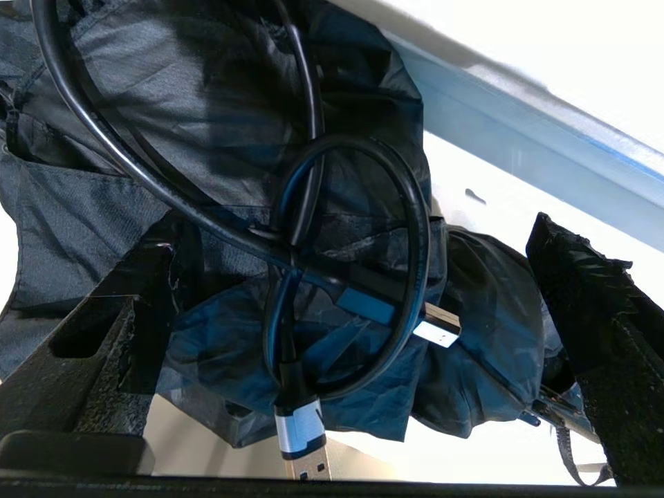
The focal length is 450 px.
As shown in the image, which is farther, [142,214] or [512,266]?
[512,266]

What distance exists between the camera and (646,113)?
0.531 ft

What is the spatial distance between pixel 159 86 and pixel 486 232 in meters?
0.15

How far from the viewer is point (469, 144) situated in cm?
18.3

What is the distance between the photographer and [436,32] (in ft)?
0.49

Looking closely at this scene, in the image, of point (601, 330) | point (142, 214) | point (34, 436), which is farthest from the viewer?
point (142, 214)

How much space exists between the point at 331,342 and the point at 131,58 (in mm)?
90

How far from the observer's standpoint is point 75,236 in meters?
0.12

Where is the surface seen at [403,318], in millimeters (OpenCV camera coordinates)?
(17, 17, 110)

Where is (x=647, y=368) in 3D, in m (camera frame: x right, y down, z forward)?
(0.056, 0.021, 0.079)

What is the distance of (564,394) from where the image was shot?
0.587 feet

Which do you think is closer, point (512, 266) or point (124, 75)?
point (124, 75)

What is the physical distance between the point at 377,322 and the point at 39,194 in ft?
0.33

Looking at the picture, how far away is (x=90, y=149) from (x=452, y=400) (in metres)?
0.14

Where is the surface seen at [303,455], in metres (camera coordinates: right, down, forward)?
(-0.008, 0.057, 0.121)

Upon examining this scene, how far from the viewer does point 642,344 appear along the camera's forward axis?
0.08 metres

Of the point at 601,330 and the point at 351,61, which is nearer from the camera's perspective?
the point at 601,330

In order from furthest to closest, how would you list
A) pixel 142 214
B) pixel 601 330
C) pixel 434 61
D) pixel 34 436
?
pixel 434 61 → pixel 142 214 → pixel 601 330 → pixel 34 436

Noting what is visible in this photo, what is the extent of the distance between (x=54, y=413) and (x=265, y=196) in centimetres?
6.6

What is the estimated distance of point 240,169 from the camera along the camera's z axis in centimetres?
11.0

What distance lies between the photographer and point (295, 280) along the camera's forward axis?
11.4 centimetres

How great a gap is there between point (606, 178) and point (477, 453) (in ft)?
0.50

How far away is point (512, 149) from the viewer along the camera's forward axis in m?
0.18
